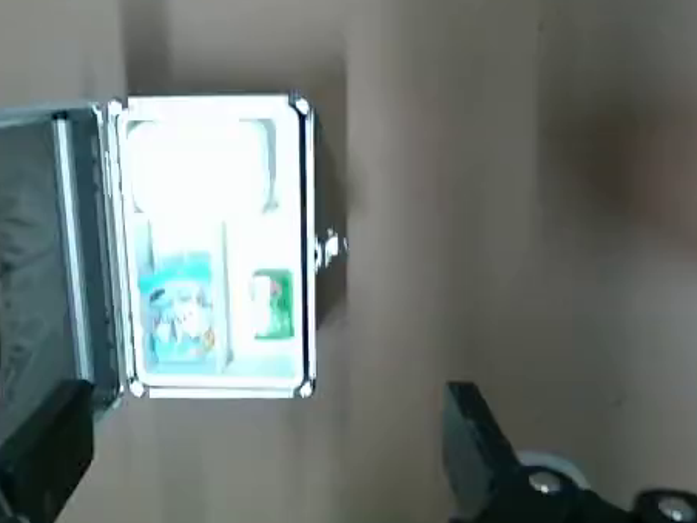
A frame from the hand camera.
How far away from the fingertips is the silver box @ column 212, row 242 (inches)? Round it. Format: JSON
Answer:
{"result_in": 15}
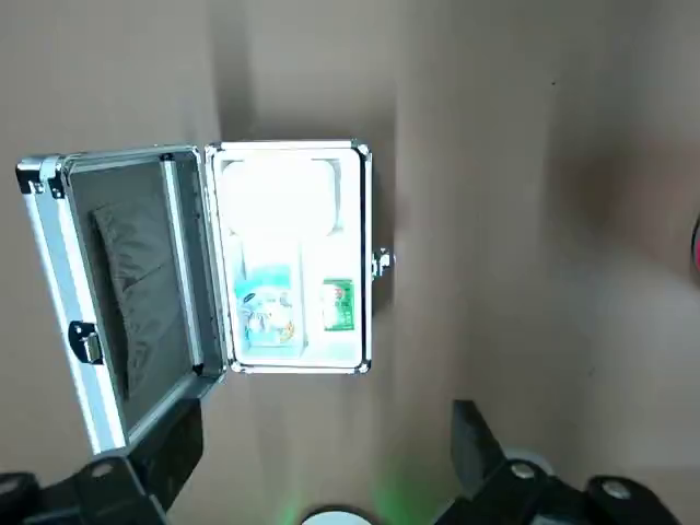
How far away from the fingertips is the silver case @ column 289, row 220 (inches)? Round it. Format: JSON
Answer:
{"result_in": 12}
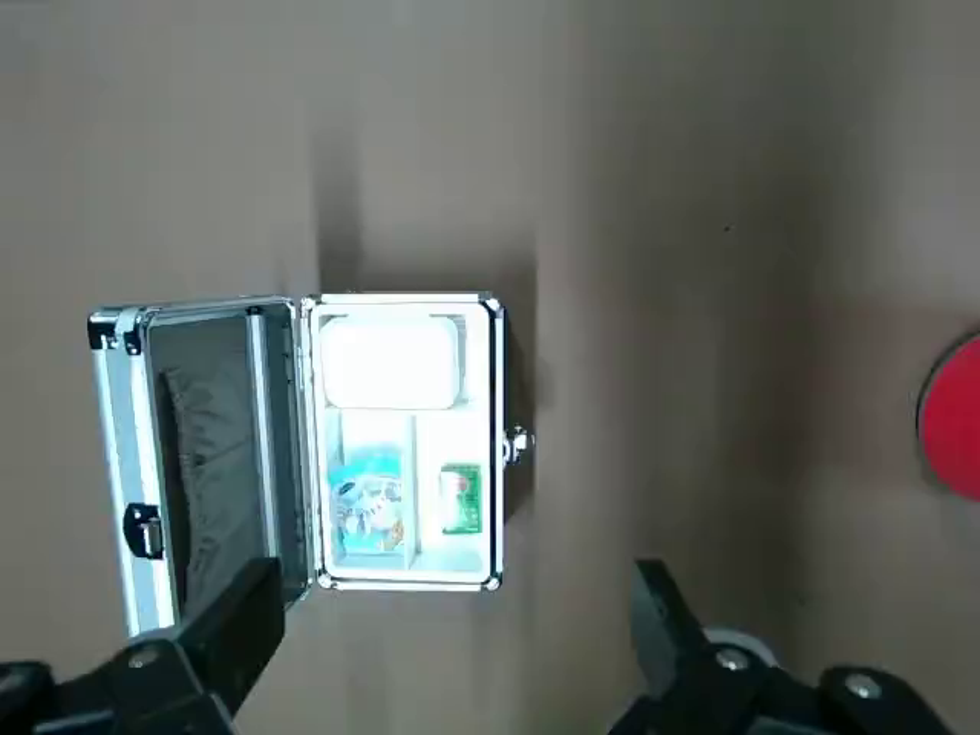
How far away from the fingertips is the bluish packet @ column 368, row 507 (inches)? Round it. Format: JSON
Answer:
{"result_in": 16}
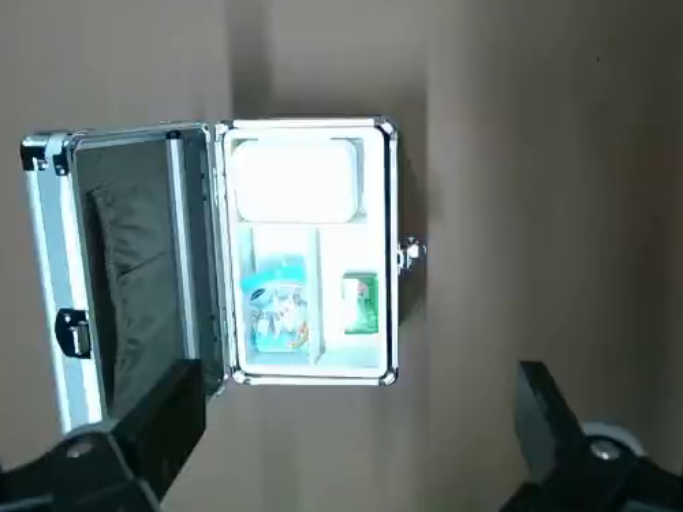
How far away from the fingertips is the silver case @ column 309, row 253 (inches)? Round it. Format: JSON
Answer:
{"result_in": 15}
